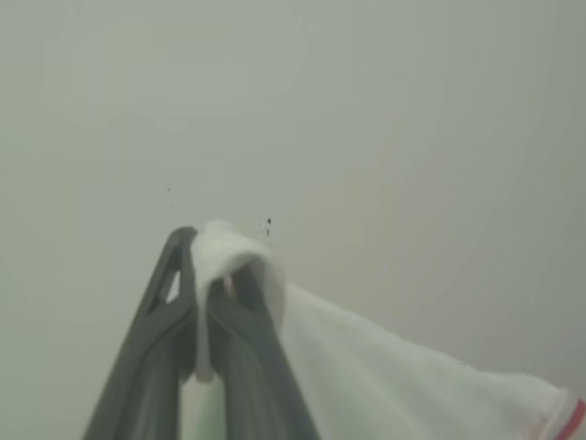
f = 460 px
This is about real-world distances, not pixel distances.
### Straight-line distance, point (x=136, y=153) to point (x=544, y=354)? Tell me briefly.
approx 45.9 cm

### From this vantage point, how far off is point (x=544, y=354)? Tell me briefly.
50.8 cm from the camera.

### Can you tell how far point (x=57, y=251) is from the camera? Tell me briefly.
Approximately 38.5 cm.

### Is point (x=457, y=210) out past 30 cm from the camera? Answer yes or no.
Yes.

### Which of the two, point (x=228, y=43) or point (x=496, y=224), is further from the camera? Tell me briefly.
Point (x=496, y=224) is further away.

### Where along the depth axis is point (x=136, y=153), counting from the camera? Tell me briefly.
Its depth is about 41.9 cm.

